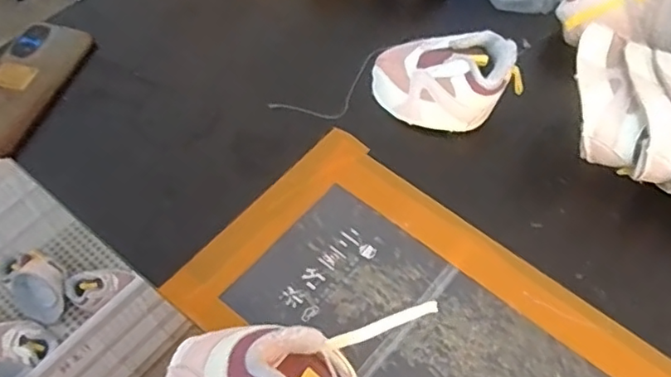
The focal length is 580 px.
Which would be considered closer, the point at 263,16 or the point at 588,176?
the point at 588,176

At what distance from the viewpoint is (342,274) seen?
46.6 centimetres

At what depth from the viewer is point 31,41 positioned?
0.612 meters

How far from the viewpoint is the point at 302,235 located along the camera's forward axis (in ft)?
1.602

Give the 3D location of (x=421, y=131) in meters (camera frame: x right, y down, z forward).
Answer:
(0.082, -0.054, 0.557)

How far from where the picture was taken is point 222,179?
0.515m

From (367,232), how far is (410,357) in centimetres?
11.3

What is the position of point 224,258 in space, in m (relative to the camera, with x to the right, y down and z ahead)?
(-0.092, 0.059, 0.478)

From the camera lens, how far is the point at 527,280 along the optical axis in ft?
1.516

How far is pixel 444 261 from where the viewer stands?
47.2cm

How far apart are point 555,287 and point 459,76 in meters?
0.199

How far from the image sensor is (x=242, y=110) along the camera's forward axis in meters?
0.560

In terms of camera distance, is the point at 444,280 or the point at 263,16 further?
the point at 263,16

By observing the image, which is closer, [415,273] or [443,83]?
[415,273]

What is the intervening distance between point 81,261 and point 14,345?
0.920 feet

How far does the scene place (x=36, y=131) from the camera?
0.550 metres

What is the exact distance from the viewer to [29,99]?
56.1cm

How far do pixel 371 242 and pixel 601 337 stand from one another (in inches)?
7.42

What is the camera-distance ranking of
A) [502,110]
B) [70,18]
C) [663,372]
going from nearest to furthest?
[663,372] → [502,110] → [70,18]

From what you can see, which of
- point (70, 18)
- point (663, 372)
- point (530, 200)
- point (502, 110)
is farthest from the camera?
point (70, 18)

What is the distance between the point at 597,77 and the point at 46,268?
3.542 ft

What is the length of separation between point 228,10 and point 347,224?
30.7cm

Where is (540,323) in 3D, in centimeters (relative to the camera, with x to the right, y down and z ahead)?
(15.5, 10.3, 44.0)
